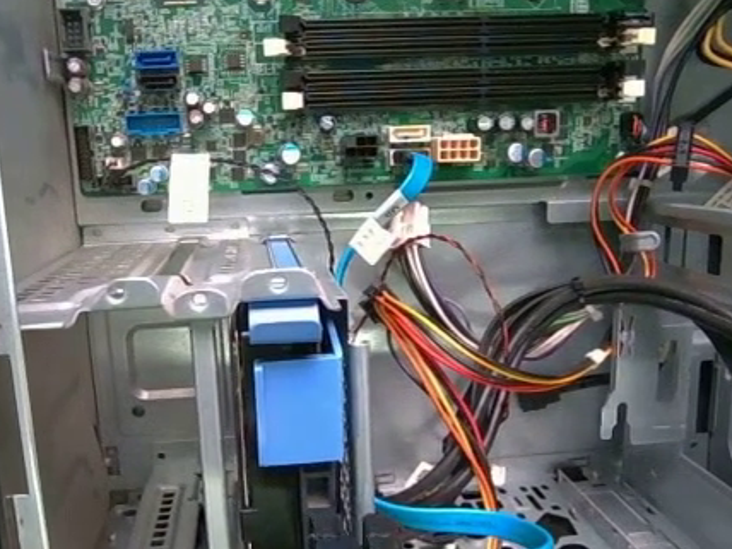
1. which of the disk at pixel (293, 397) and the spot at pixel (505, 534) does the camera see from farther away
That would be the spot at pixel (505, 534).
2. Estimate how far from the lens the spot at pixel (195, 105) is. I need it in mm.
That's 275 mm.
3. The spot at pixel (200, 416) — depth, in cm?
Somewhere near 16.1 cm.
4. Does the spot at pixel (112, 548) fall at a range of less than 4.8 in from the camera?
no
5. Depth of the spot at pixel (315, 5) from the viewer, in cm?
Maybe 28.0 cm.
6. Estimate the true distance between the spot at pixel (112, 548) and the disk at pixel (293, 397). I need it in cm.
The distance is about 15.6 cm.
